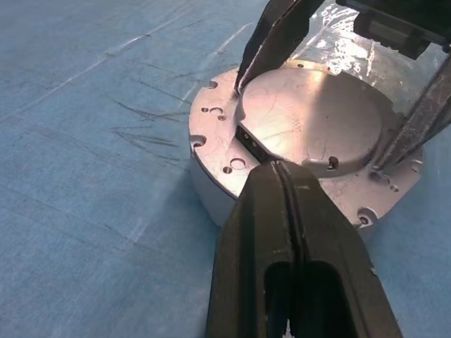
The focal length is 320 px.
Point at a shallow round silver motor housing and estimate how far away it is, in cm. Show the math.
Location: (311, 117)
Opposite edges: (190, 137), (422, 155)
Apparent size = sqrt((422 - 190)^2 + (155 - 137)^2) = 233 px
True size ≈ 9.3 cm
Distance from the camera = focal length * true size / apparent size = 320 * 9.3 / 233 = 12.8 cm
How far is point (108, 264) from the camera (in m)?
0.13
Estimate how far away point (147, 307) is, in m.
0.12
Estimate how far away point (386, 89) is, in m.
0.23
